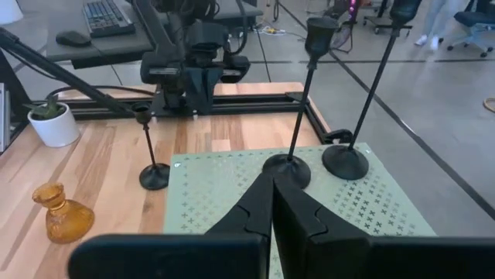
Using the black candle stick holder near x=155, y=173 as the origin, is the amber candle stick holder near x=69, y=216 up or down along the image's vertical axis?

down

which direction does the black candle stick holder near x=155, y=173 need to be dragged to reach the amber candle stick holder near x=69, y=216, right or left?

left

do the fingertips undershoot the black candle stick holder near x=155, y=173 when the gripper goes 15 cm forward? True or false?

true

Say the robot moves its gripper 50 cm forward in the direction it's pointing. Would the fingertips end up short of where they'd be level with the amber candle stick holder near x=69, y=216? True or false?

false

